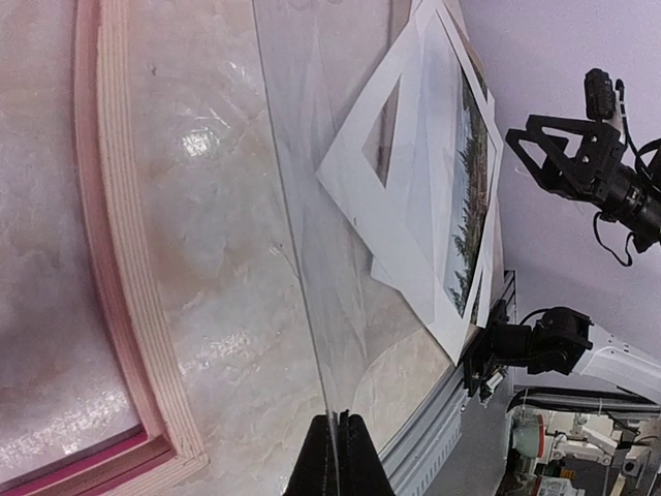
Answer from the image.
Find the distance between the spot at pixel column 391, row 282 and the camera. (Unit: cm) ~28.8 centimetres
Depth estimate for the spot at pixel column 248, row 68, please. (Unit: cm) ~18.1 centimetres
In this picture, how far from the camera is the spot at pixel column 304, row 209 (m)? ~0.214 metres
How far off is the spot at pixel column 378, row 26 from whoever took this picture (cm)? ~28.5 centimetres
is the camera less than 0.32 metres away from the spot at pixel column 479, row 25 No
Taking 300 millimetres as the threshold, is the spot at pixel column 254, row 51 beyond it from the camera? No
